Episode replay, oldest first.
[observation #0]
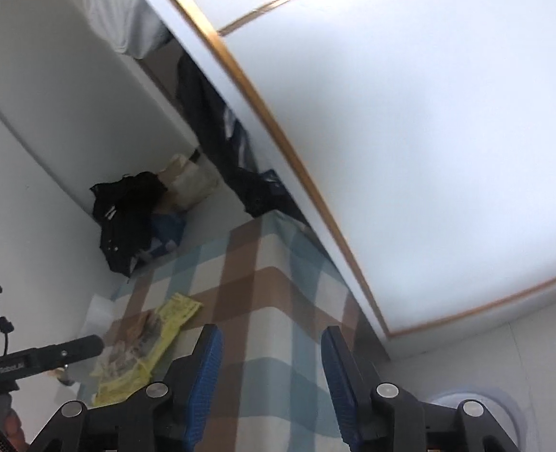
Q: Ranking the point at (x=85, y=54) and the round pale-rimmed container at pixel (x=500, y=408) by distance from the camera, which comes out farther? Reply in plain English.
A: Comparing the point at (x=85, y=54) with the round pale-rimmed container at pixel (x=500, y=408), the object at greater depth is the point at (x=85, y=54).
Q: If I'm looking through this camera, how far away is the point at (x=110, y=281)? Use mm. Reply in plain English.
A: Measured from the camera, the point at (x=110, y=281) is 1347 mm away.
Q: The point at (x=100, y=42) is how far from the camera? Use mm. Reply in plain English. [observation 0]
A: The estimated depth of the point at (x=100, y=42) from the camera is 1799 mm.
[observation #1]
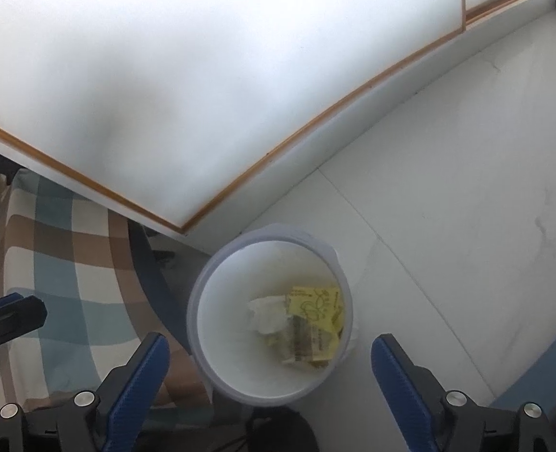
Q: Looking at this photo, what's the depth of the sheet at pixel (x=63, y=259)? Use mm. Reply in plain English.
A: The depth of the sheet at pixel (x=63, y=259) is 323 mm.
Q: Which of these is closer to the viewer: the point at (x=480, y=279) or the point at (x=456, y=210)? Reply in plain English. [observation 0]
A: Of the point at (x=480, y=279) and the point at (x=456, y=210), the one in front from the camera's view is the point at (x=456, y=210).
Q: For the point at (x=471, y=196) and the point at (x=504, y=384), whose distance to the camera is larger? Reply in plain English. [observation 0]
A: Measured from the camera, the farther of the point at (x=471, y=196) and the point at (x=504, y=384) is the point at (x=504, y=384).
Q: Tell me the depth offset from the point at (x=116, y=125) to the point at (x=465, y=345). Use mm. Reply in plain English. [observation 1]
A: The point at (x=465, y=345) is more remote from the camera than the point at (x=116, y=125) by 64 mm.
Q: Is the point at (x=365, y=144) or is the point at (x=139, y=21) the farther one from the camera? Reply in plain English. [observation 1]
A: Of the two, the point at (x=365, y=144) and the point at (x=139, y=21), the farther is the point at (x=365, y=144).
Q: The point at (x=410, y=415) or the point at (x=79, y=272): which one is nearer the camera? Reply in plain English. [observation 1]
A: Comparing the point at (x=410, y=415) with the point at (x=79, y=272), the nearer to the camera is the point at (x=410, y=415).
